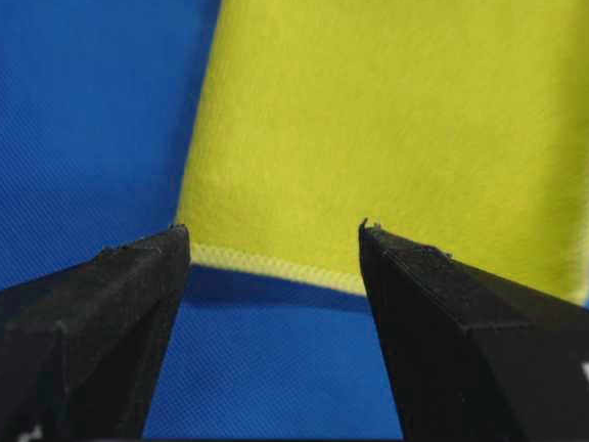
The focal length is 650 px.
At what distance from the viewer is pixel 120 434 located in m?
0.12

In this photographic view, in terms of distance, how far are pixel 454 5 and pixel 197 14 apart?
0.08 metres

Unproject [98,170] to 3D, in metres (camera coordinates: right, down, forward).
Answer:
(-0.060, -0.016, 0.197)

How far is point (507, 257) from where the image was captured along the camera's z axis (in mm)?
204

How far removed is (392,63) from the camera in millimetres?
211

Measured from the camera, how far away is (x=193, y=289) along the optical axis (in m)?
0.19

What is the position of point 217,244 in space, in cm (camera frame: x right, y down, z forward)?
(-2.3, 0.7, 19.4)

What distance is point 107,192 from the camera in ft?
0.64

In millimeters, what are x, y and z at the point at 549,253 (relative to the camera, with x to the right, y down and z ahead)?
(79, 10, 204)

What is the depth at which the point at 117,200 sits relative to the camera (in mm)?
196

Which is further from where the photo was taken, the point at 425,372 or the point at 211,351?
the point at 211,351

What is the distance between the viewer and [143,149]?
0.20 meters

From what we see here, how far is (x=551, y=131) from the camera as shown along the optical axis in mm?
211

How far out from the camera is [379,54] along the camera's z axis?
0.21 m

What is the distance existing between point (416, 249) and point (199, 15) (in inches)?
4.53

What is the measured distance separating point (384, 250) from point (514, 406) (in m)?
0.06

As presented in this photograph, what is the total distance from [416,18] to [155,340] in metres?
0.14

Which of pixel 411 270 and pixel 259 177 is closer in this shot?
pixel 411 270

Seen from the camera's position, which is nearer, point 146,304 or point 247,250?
point 146,304

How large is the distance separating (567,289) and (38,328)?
0.532 feet

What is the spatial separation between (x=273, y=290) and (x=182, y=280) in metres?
0.04
